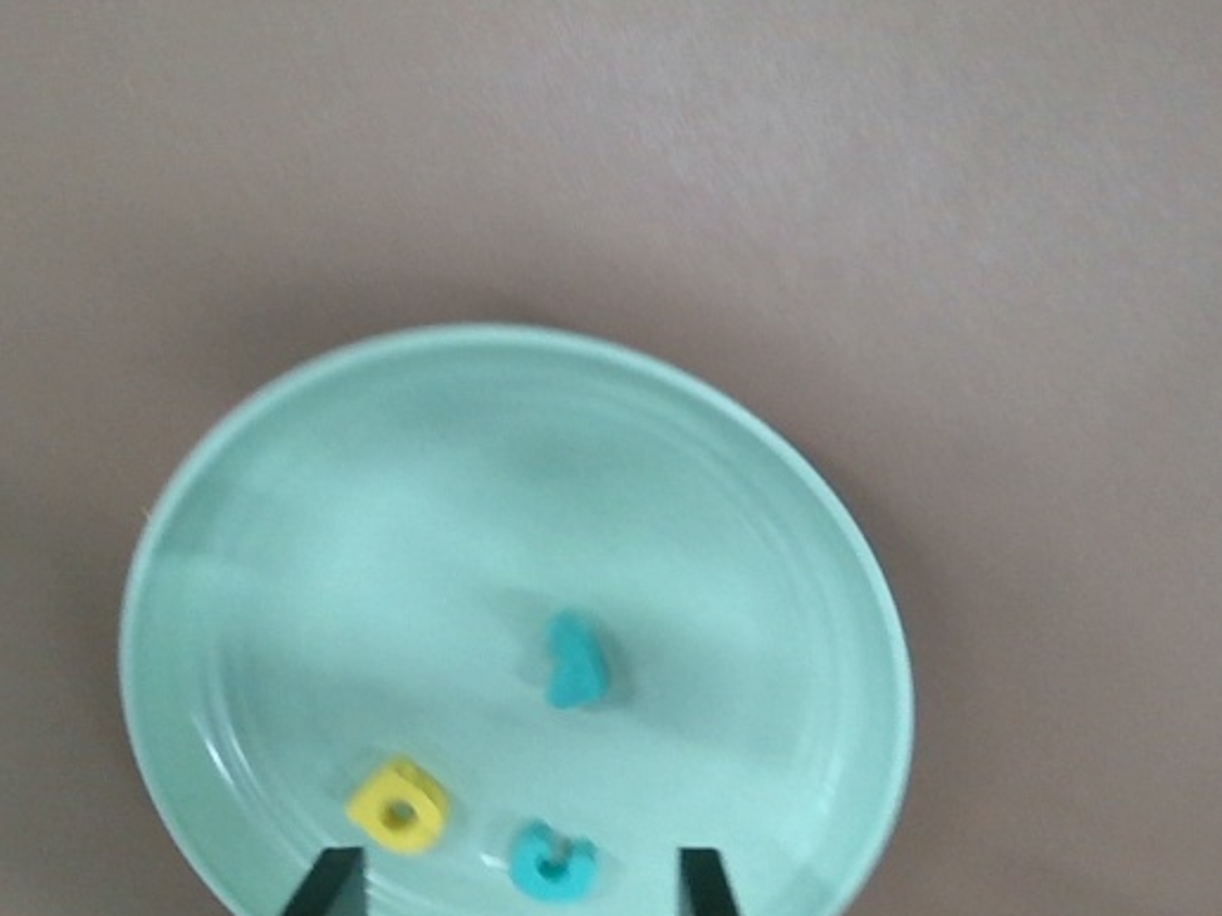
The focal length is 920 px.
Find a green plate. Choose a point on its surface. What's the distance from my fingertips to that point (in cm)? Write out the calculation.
Where the fingertips would meet: at (519, 891), depth ≈ 16.4 cm
Green plate: at (366, 546), depth ≈ 24.1 cm
Forward = object depth − fingertip depth = 24.1 − 16.4 = 7.7 cm
Right of the fingertips ≈ -4.5 cm
Down from the fingertips ≈ -6.2 cm
Straight-line distance = √(forward² + right² + down²) = √(7.7² + (-4.5)² + (-6.2)²) = 10.9 cm
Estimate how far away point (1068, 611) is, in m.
0.234
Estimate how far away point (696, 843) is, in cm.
26.0
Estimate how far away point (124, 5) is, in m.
0.208
